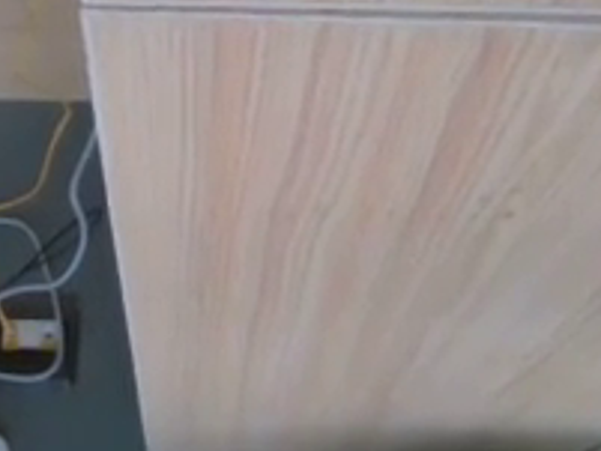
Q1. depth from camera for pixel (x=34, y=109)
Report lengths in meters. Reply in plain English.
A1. Pixel (x=34, y=109) is at a depth of 1.168 m.

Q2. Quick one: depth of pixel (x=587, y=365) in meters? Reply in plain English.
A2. From where the picture was taken, pixel (x=587, y=365) is about 0.765 m away.

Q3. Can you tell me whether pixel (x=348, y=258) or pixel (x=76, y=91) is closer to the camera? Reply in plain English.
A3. Of the two, pixel (x=348, y=258) and pixel (x=76, y=91), the one nearest the camera is pixel (x=348, y=258).

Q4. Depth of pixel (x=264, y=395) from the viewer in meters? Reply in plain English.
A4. In this image, the depth of pixel (x=264, y=395) is roughly 0.814 m.

